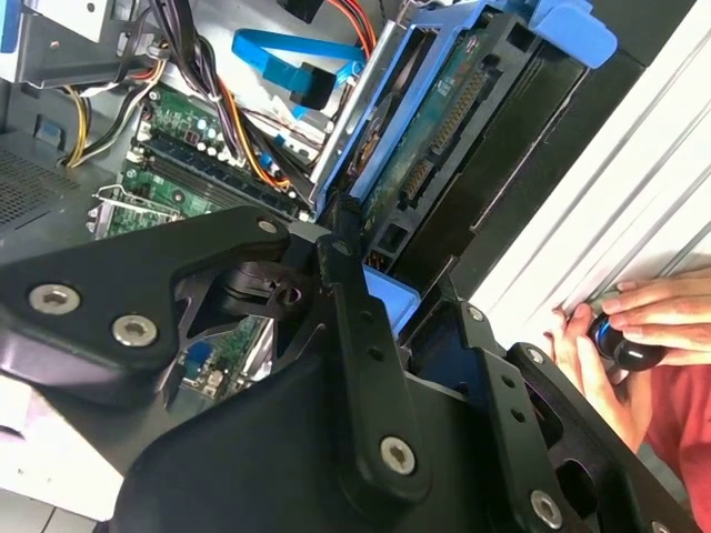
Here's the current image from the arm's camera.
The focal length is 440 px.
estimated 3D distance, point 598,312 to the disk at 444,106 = 15.1 in
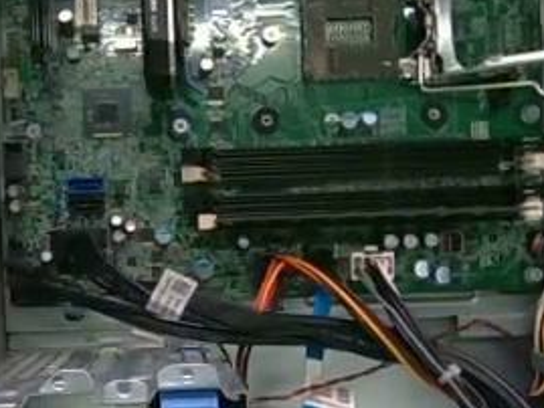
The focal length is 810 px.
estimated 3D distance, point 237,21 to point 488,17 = 4.4 in
